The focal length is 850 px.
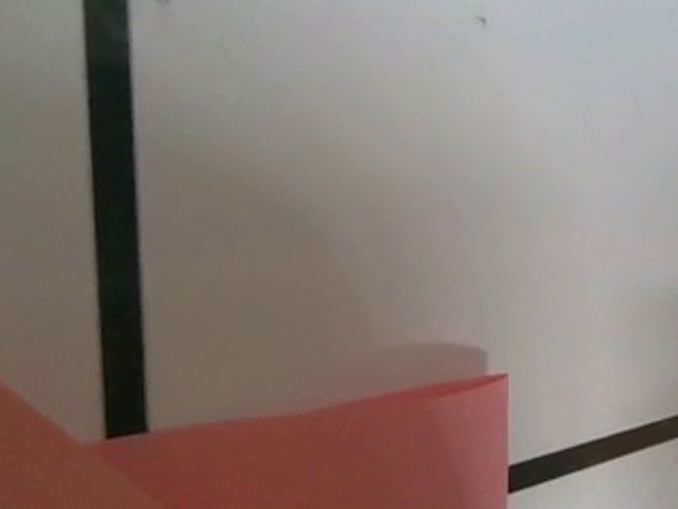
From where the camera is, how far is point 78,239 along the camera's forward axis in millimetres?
76

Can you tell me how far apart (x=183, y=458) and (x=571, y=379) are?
0.194 ft

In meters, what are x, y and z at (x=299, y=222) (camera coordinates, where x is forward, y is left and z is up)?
(0.088, 0.004, 0.003)

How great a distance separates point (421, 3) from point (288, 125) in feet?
0.075

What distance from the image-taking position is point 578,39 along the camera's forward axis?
0.113m

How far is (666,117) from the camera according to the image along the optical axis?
12.6 cm

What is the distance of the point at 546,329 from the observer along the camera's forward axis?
0.112m

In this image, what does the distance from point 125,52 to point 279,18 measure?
16 millimetres

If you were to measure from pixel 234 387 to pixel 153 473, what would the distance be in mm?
11

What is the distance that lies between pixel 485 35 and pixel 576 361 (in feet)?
0.151

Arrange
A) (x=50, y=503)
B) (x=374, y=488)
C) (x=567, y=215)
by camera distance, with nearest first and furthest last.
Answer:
(x=50, y=503) → (x=374, y=488) → (x=567, y=215)

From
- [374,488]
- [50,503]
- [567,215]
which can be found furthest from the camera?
[567,215]

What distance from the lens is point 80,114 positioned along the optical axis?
7.5cm

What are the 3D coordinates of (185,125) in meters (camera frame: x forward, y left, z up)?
(0.081, 0.014, 0.011)

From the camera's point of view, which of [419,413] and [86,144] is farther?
[419,413]

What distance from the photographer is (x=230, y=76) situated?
83 millimetres

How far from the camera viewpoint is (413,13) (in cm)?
9.6

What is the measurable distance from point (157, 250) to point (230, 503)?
2.5 centimetres

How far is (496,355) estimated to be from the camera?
4.19 inches

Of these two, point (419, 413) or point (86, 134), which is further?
point (419, 413)

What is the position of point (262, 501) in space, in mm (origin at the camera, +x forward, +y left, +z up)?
(85, 8, -25)

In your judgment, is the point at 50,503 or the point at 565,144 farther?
the point at 565,144

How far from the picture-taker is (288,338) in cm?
8.8
